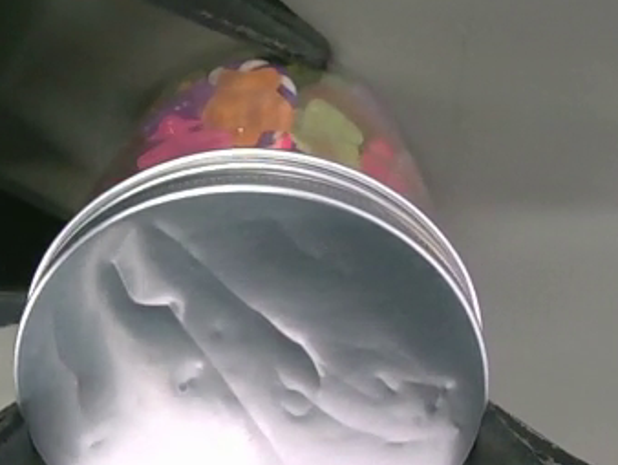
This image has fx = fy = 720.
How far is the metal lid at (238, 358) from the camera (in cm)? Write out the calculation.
Real size ≈ 7.9 cm
Edges: (17, 358), (483, 358)
Size in pixels = 483 - 17 = 466 px
Distance from the camera = focal length · real size / size in pixels = 720 · 7.9 / 466 = 12.2 cm
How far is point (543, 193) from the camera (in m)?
0.202
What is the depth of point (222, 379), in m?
0.122
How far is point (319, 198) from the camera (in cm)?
10.9
